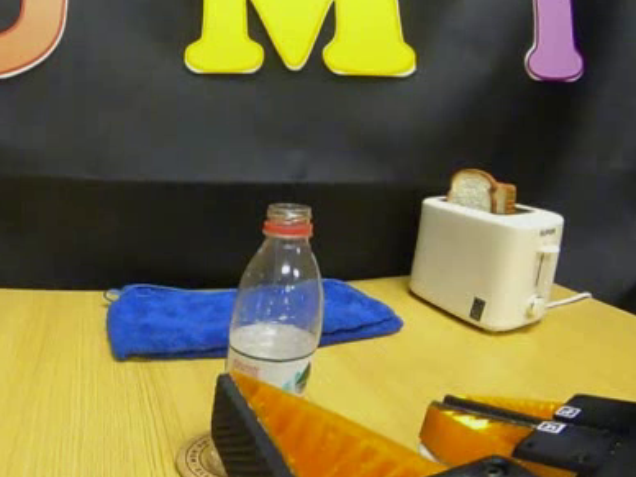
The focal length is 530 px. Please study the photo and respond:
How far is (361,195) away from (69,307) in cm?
43.5

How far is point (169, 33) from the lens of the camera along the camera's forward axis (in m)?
0.621

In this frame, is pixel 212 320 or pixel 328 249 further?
pixel 328 249

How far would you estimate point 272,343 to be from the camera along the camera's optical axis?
31.2cm

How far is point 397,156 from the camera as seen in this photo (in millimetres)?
765

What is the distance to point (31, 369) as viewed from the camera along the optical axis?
0.419 m

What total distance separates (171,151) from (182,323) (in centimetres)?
25.6

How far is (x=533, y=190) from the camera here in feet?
2.893

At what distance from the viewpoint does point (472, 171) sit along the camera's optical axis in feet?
2.458

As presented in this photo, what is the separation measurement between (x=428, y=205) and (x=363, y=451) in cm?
67.4

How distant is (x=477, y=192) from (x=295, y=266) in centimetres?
48.8

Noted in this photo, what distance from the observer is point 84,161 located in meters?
0.615

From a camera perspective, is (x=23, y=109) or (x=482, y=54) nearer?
(x=23, y=109)

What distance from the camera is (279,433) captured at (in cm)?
12.7

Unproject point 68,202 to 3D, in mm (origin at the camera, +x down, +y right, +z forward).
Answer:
(-51, -324, 625)

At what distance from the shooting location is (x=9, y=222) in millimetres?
612

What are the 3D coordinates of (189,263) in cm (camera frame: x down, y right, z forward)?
(3.9, -17.3, 69.9)

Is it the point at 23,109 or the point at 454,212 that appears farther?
the point at 454,212

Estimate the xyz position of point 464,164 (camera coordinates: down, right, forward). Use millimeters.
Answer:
(-120, 242, 817)

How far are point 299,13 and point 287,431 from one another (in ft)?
2.194

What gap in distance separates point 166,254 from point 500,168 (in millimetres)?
564
